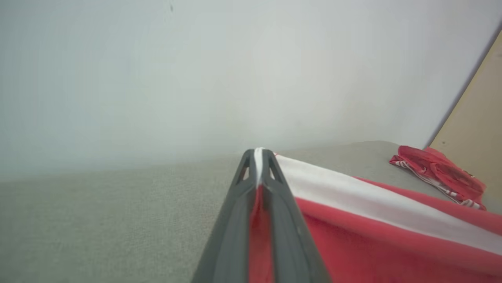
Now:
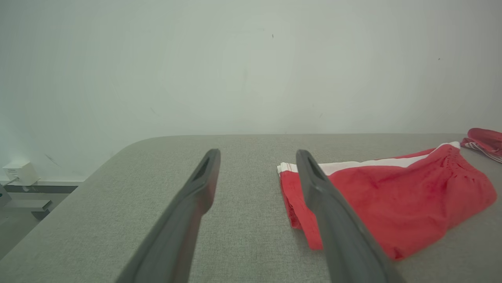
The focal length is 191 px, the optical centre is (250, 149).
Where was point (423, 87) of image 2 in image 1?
[345, 94]
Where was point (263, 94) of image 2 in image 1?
[166, 96]
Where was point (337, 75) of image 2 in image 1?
[265, 75]
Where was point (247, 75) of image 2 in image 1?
[136, 65]
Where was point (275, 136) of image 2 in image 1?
[186, 173]
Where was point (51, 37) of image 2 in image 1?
out of view
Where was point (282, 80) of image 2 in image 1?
[193, 77]
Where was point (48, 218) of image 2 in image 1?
out of view
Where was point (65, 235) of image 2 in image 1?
out of view
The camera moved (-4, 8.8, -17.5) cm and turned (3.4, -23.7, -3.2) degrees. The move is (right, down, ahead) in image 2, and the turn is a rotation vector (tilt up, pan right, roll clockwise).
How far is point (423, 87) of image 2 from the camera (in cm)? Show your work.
Same point in image 1: (345, 94)
Lens distortion: too large to triangulate
Depth ≈ 64.7 cm
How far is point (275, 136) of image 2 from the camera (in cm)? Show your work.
Same point in image 1: (186, 173)
Lens distortion: small
Corrected for the turn = (186, 173) rotated by (-3.4, 23.7, 3.2) degrees = (266, 182)
Disparity in y = 182 − 136 = 46 px
Pixels from centre = 182 − 149 = 33 px
Depth = (focal length × move down − pixels from centre × move ahead) ÷ disparity = (191 × 8.8 − 33 × (-17.5)) ÷ 46 = (1680.8 − (-577.5)) ÷ 46 = 2258.3 ÷ 46 = 49.1 cm
